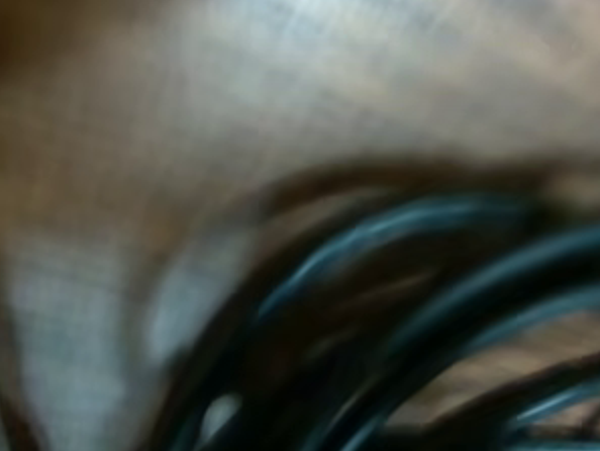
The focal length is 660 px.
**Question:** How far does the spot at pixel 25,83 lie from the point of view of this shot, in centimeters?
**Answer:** 6.7 centimeters from the camera.

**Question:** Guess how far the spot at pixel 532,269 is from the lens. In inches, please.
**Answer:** It's 3.6 inches away.

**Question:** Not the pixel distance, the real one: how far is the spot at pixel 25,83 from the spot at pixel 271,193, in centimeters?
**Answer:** About 3.0 centimeters.

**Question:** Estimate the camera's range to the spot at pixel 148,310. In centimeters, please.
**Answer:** Roughly 8.3 centimeters.

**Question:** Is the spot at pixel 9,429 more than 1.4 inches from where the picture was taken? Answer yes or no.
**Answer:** Yes

